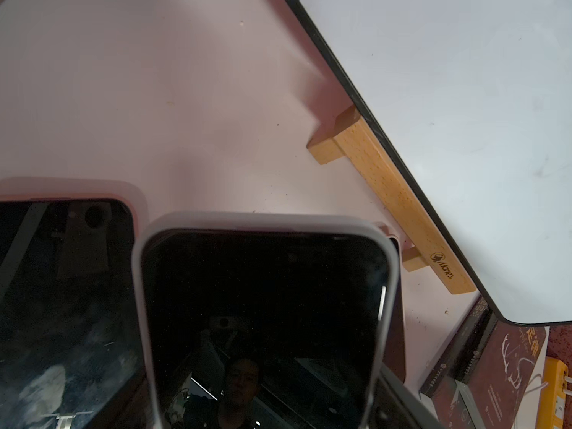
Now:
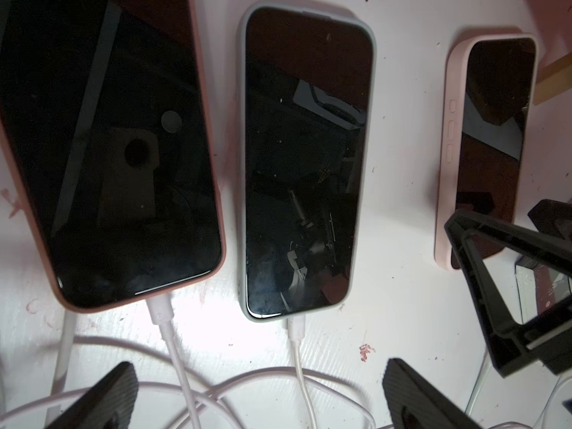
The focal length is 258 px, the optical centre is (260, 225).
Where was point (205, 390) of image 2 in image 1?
out of view
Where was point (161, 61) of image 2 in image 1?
[111, 310]
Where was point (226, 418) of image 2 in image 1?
out of view
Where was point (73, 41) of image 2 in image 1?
[42, 312]
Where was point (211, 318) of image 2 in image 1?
out of view
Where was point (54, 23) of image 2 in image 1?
[29, 303]
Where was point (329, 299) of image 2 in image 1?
out of view
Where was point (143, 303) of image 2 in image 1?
out of view
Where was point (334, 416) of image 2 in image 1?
out of view
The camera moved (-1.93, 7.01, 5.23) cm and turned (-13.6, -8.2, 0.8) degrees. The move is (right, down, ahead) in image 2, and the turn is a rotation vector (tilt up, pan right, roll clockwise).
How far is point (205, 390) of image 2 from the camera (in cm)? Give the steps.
In image 1: out of view, so can't triangulate
Depth ≈ 15.9 cm
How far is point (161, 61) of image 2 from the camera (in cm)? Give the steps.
In image 1: (111, 310)
Lens distortion: small, but non-square pixels can throw off triangulation
Depth ≈ 10.3 cm
